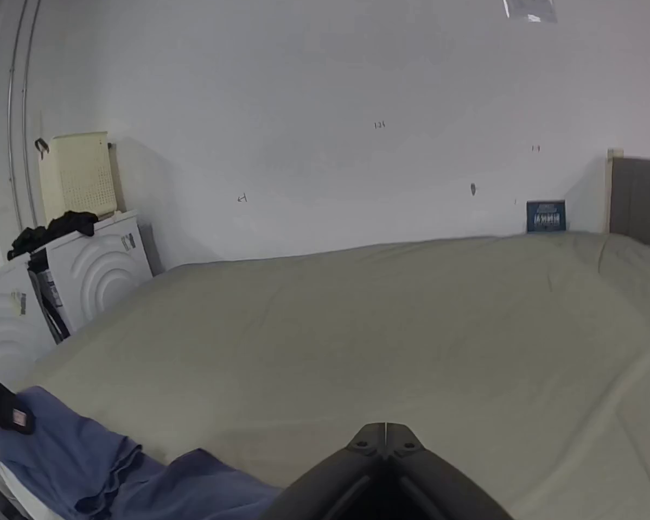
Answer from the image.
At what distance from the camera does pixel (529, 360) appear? 36.7 centimeters.
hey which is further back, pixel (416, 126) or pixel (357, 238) Pixel (357, 238).
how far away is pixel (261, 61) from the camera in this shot 115.9 centimeters.
